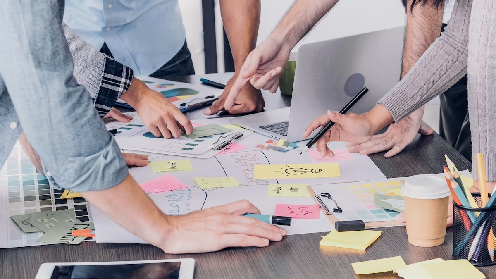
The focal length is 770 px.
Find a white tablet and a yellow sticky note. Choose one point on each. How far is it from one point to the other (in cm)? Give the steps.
White tablet: pixel (118, 270), depth ≈ 110.3 cm
Yellow sticky note: pixel (296, 170), depth ≈ 142.1 cm
Difference across the image ≈ 30.5 cm
Depth difference = 142.1 - 110.3 = 31.8 cm
Straight-line distance = √(difference across the image² + depth difference²) = √(30.5² + 31.8²) = 44.1 cm
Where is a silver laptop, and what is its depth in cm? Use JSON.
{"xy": [332, 82], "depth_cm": 157.8}
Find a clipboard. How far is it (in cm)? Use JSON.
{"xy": [335, 219], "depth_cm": 123.4}
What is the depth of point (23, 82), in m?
1.035
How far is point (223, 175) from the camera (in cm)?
140.5
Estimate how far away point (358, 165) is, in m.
1.451
